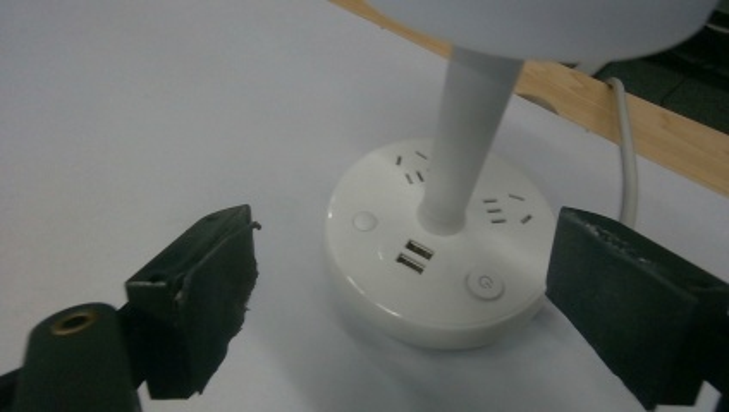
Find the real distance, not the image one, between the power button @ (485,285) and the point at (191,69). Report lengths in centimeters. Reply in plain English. Measured point to point, the power button @ (485,285) and the point at (191,69) are 28.6cm apart.
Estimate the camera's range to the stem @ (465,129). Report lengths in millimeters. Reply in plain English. The stem @ (465,129) lies at roughly 133mm from the camera.
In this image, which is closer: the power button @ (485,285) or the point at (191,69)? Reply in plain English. The power button @ (485,285) and the point at (191,69) differ in depth, and the closer of them is the power button @ (485,285).
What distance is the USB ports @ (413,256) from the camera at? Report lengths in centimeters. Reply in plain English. The depth of the USB ports @ (413,256) is 17.5cm.
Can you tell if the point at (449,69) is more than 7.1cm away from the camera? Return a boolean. True
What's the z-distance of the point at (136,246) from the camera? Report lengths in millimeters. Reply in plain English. The z-distance from the camera to the point at (136,246) is 211mm.
